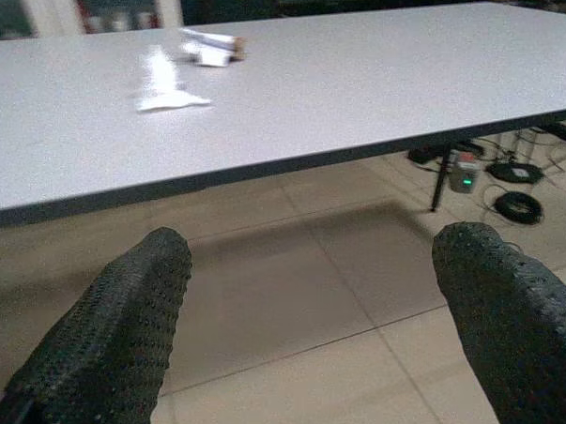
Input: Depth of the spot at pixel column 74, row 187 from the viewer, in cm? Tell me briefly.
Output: The camera is separated from the spot at pixel column 74, row 187 by 30.5 cm.
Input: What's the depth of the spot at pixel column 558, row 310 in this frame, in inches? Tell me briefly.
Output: Measured from the camera, the spot at pixel column 558, row 310 is 2.4 in away.
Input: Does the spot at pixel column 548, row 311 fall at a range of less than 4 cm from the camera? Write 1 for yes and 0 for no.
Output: 0
